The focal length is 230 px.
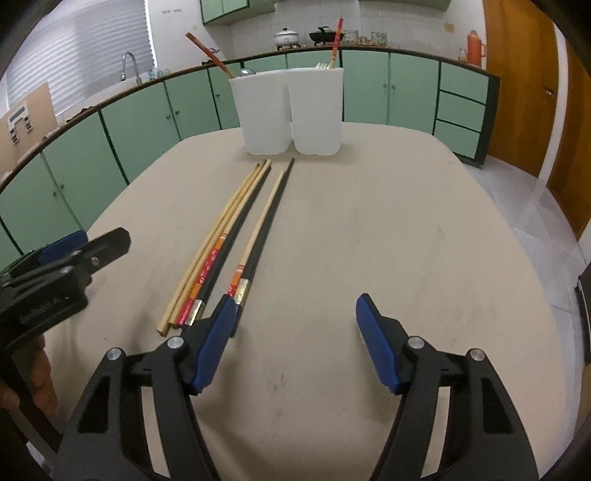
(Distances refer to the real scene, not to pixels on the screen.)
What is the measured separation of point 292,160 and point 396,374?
275mm

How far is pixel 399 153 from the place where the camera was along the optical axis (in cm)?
29.2

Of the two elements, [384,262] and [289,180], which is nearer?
[384,262]

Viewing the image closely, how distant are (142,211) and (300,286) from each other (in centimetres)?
23.7

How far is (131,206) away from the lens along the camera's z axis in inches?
10.36

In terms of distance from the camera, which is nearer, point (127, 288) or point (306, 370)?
point (306, 370)

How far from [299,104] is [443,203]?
0.681ft

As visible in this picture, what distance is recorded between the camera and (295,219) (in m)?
0.202

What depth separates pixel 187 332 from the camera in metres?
0.081

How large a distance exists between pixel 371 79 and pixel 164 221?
66.90 inches

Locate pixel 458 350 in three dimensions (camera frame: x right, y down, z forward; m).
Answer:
(0.101, 0.067, 0.103)

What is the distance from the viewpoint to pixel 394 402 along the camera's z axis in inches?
3.57

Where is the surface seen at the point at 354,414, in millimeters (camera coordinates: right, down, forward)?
(30, 89, 90)

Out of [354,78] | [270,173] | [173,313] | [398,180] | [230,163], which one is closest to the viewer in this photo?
[173,313]

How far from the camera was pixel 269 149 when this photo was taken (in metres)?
0.309

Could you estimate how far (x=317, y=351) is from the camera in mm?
119

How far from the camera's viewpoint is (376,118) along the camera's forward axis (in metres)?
1.477
